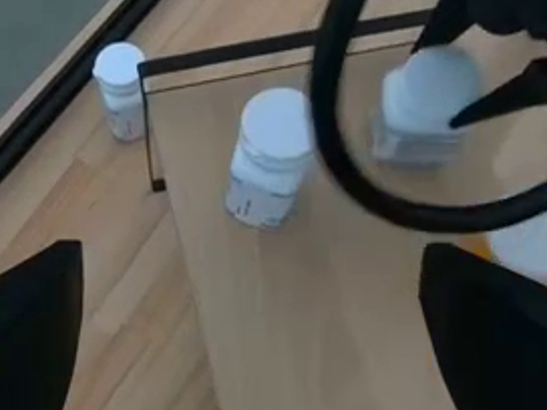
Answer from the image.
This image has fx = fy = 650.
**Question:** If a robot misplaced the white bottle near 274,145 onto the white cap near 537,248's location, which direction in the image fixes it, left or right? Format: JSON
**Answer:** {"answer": "left"}

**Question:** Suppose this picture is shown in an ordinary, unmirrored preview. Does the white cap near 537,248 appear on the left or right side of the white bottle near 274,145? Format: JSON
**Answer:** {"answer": "right"}

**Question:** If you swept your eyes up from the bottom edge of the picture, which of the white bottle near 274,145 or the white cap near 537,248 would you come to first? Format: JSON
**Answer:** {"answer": "the white cap"}

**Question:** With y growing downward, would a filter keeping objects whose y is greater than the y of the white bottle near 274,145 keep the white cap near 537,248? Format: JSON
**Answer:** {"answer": "yes"}

